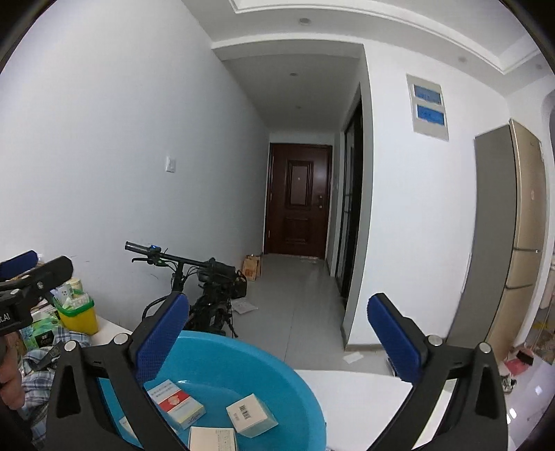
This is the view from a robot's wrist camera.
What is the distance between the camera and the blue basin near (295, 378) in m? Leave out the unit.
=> 0.25
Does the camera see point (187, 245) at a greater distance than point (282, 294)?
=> no
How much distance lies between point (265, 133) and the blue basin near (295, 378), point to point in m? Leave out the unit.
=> 3.85
